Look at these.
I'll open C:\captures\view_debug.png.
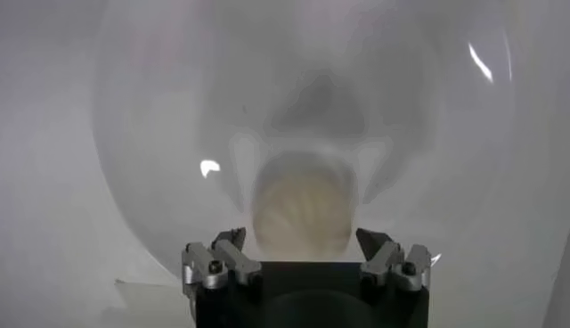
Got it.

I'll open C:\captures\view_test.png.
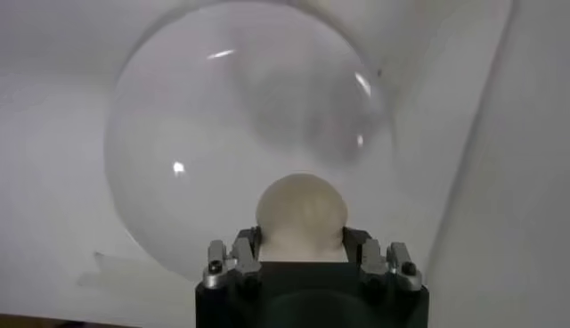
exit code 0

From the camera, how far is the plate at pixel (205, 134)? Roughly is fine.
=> 323 mm
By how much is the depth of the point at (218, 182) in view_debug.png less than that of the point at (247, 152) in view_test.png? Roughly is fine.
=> 97 mm
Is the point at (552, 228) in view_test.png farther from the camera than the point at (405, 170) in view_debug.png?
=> yes
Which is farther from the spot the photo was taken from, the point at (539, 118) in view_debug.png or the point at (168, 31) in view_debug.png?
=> the point at (539, 118) in view_debug.png
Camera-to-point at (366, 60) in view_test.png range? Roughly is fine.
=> 331 mm
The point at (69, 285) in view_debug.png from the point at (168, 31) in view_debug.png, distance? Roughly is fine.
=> 222 mm
